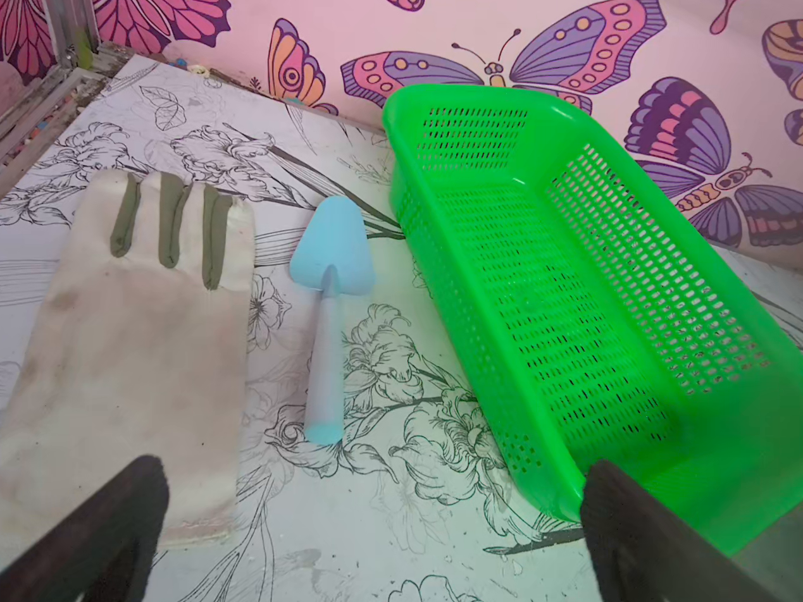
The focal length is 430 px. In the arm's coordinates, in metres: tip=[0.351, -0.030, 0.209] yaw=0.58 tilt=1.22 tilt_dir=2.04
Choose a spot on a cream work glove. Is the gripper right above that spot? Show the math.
Cream work glove: at (131, 374)
Going straight down, the gripper lands at: (272, 584)
Error right in the image ≈ -0.105 m
Error up in the image ≈ 0.097 m
Image right, in the arm's axes = (cos(yaw), sin(yaw)) = (cos(0.58), sin(0.58)) = (0.836, 0.548)
Image up, in the arm's axes = (-sin(yaw), cos(yaw)) = (-0.548, 0.836)
Move = error right · image right + error up · image up = -0.105 · (0.836, 0.548) + 0.097 · (-0.548, 0.836) = (-0.141, 0.024) m
Target = tip + move = (0.351, -0.030) + (-0.141, 0.024) = (0.210, -0.006) m
Length of the move = √((-0.141)² + 0.024²) = 0.143 m
Lined up (within 0.02 m)? 0.143 ≥ 0.02, so no
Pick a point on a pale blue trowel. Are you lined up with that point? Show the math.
Pale blue trowel: at (329, 263)
Going straight down, the gripper lands at: (272, 584)
Error right in the image ≈ 0.015 m
Error up in the image ≈ 0.205 m
Image right, in the arm's axes = (cos(yaw), sin(yaw)) = (cos(0.58), sin(0.58)) = (0.836, 0.548)
Image up, in the arm's axes = (-sin(yaw), cos(yaw)) = (-0.548, 0.836)
Move = error right · image right + error up · image up = 0.015 · (0.836, 0.548) + 0.205 · (-0.548, 0.836) = (-0.100, 0.180) m
Target = tip + move = (0.351, -0.030) + (-0.100, 0.180) = (0.251, 0.150) m
Length of the move = √((-0.100)² + 0.180²) = 0.206 m
Lined up (within 0.02 m)? 0.206 ≥ 0.02, so no
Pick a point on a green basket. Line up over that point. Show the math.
Green basket: at (625, 358)
Going straight down, the gripper lands at: (272, 584)
Error right in the image ≈ 0.308 m
Error up in the image ≈ 0.167 m
Image right, in the arm's axes = (cos(yaw), sin(yaw)) = (cos(0.58), sin(0.58)) = (0.836, 0.548)
Image up, in the arm's axes = (-sin(yaw), cos(yaw)) = (-0.548, 0.836)
Move = error right · image right + error up · image up = 0.308 · (0.836, 0.548) + 0.167 · (-0.548, 0.836) = (0.166, 0.308) m
Target = tip + move = (0.351, -0.030) + (0.166, 0.308) = (0.517, 0.278) m
Length of the move = √(0.166² + 0.308²) = 0.350 m
Lined up before moving (within 0.02 m)? 0.350 ≥ 0.02, so no
